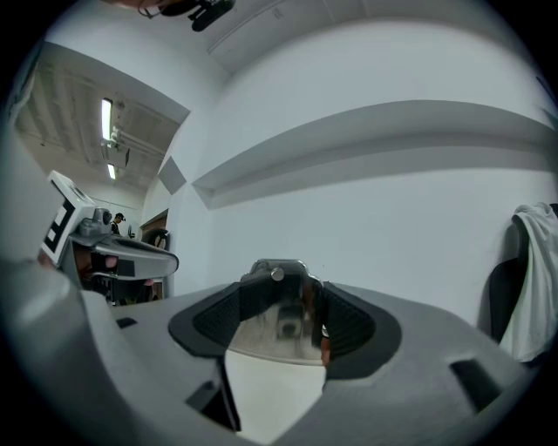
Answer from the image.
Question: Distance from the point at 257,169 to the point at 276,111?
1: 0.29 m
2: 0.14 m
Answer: 1

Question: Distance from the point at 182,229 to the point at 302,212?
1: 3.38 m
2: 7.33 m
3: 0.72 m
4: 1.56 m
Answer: 3

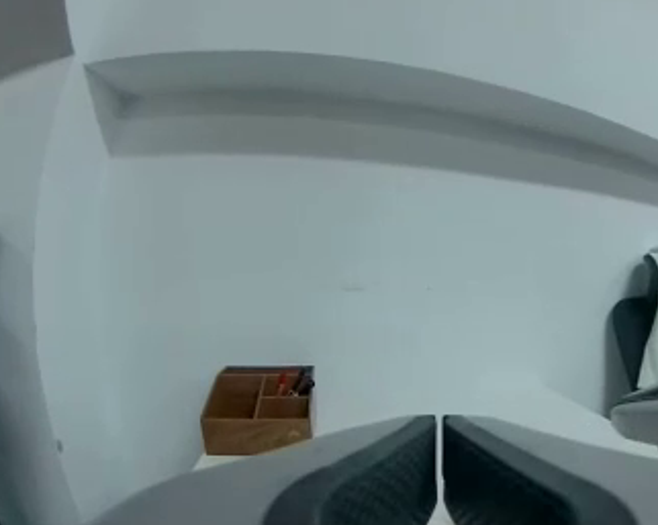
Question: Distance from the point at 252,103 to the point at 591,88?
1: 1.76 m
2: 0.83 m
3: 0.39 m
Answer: 2

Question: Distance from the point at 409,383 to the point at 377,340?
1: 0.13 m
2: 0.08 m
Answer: 1

